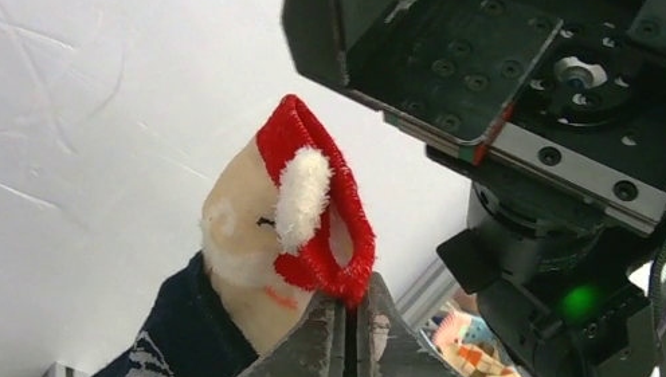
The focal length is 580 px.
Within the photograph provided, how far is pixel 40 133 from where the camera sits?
45.0 centimetres

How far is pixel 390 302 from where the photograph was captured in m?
0.117

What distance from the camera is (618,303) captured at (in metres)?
0.231

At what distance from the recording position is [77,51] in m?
0.436

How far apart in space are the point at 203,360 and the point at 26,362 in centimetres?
43.8

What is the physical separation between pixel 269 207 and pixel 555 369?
6.46 inches

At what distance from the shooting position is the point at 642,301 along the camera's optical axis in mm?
231

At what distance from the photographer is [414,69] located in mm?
159

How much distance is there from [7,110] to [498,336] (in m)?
0.376

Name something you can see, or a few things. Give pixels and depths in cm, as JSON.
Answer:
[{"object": "held sock", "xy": [246, 239], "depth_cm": 16.0}]

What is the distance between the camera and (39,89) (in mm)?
437

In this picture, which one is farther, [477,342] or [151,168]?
[477,342]

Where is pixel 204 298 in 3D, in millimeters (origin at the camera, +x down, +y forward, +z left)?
(33, 172, 38)

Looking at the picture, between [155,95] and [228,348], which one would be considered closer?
[228,348]

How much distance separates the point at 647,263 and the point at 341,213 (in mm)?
179

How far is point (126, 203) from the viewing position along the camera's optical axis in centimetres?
50.0

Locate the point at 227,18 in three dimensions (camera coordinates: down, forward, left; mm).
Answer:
(-134, 467, 82)

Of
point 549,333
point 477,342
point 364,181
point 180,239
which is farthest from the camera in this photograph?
point 477,342
